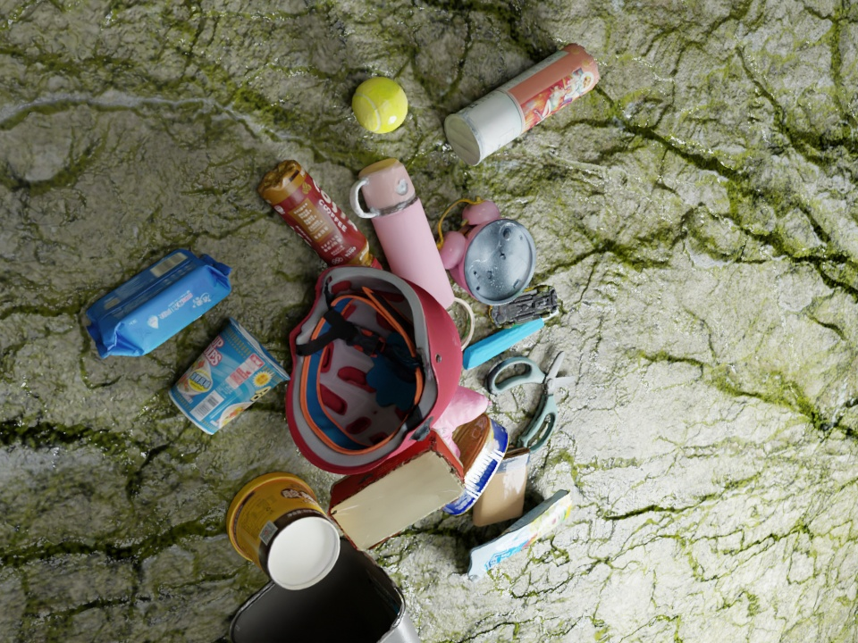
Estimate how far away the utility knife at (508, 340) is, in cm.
118.5
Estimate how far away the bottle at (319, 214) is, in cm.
97.2
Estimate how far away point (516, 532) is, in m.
1.228
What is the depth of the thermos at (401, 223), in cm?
102.3
